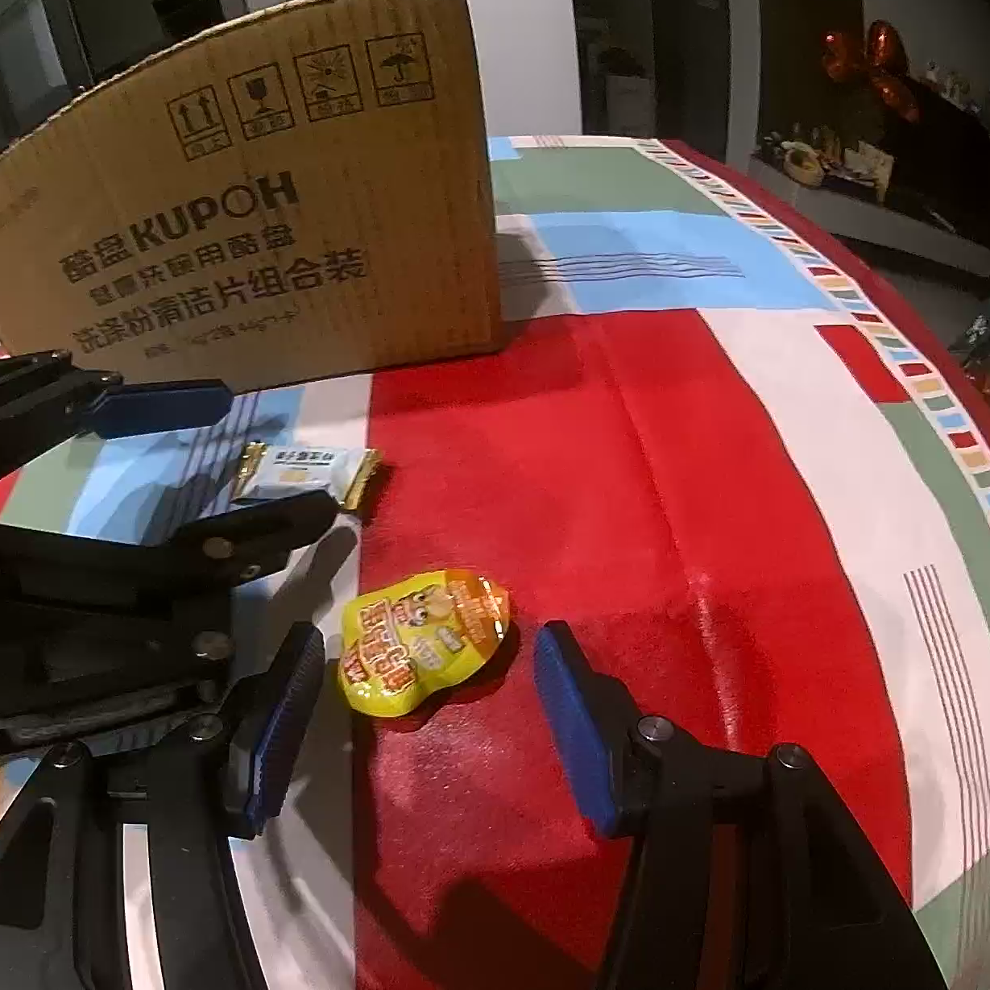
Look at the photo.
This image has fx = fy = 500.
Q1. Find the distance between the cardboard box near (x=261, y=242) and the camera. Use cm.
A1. around 14.9 cm

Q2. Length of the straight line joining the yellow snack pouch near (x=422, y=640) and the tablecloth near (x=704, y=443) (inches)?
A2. around 4.8 in

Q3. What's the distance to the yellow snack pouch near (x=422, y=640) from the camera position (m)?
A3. around 0.114 m

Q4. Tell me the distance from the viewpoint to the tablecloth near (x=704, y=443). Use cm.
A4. around 15.7 cm

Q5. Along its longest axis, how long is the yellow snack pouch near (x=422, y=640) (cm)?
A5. around 4.5 cm

